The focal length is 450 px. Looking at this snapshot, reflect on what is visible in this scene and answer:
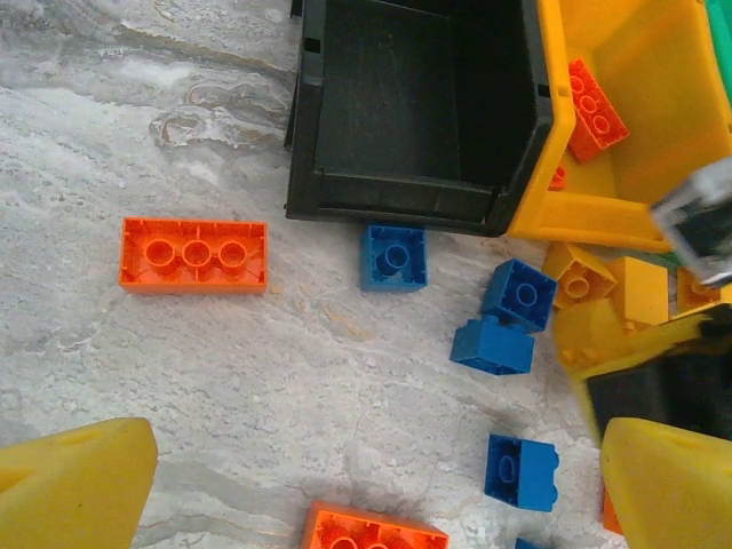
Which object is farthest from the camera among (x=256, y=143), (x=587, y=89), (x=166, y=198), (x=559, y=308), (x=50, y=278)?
(x=587, y=89)

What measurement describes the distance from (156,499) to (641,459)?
7.83 inches

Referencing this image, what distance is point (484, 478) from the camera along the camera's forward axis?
9.52 inches

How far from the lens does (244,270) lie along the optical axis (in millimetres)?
218

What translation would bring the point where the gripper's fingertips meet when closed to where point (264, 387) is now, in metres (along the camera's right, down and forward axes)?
(-0.054, 0.020, 0.129)

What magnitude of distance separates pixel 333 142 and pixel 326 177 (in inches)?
2.43

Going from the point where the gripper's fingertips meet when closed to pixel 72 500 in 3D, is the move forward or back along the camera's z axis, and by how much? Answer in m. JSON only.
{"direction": "back", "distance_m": 0.023}

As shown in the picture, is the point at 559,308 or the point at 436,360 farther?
the point at 559,308

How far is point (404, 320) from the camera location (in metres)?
0.251

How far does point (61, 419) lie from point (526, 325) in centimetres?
23.1

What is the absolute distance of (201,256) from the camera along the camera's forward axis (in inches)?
8.46

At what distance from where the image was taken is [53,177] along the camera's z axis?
0.218m

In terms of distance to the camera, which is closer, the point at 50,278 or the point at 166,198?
the point at 50,278

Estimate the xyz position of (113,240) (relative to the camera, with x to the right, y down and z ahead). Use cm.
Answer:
(-12.7, -1.7, 21.9)

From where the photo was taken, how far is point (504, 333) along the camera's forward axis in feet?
0.758

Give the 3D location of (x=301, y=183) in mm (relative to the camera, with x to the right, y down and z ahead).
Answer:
(-32, -42, 207)

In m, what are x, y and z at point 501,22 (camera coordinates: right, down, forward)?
(0.071, -0.139, 0.244)

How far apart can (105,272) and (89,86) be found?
102mm

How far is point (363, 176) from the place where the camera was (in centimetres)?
21.6

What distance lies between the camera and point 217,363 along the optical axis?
0.219 metres

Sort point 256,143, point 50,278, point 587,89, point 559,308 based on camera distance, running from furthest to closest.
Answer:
1. point 587,89
2. point 559,308
3. point 256,143
4. point 50,278

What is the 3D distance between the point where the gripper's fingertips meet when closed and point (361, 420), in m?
0.144

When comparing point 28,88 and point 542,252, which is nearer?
point 28,88

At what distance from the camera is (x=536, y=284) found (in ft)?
0.850

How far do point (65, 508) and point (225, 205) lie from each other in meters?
0.188

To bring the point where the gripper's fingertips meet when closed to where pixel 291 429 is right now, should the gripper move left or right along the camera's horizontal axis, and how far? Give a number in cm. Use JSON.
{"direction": "left", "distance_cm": 4.1}

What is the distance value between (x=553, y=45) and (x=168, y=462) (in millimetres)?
272
